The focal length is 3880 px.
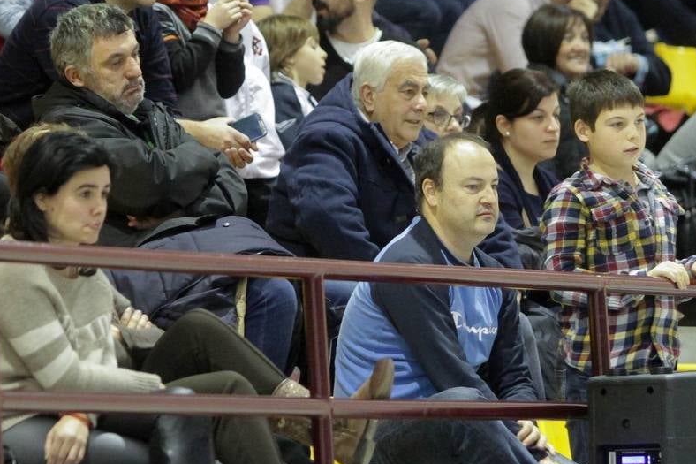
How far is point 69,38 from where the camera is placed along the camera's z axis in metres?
11.0

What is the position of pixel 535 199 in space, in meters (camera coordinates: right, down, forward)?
(0.65, -0.11, 13.55)

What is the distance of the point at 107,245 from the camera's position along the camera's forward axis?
10.9 metres

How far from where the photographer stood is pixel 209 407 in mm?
8293

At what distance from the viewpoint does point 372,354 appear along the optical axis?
10.00 m

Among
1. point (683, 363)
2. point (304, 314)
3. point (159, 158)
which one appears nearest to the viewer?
point (304, 314)

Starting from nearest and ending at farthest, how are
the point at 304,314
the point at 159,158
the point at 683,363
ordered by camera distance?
1. the point at 304,314
2. the point at 159,158
3. the point at 683,363

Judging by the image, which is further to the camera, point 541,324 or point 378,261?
point 541,324

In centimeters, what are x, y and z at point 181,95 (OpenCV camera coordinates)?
(-55, -45, 1275)

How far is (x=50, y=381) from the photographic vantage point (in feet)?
27.2

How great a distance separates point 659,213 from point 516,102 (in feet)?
7.61

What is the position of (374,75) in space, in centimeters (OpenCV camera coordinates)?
(9, -49, 1228)

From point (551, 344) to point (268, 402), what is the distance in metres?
3.82

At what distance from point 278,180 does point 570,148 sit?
8.24ft

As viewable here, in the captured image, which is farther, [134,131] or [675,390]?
[134,131]

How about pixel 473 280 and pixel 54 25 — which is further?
pixel 54 25

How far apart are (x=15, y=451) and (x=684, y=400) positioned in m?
1.84

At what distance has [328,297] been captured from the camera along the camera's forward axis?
1138 cm

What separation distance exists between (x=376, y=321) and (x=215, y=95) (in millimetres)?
2948

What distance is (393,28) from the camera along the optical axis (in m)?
15.9

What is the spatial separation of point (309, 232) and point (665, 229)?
51.0 inches

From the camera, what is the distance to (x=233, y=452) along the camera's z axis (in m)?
8.62

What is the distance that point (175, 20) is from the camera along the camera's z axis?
12.6 meters
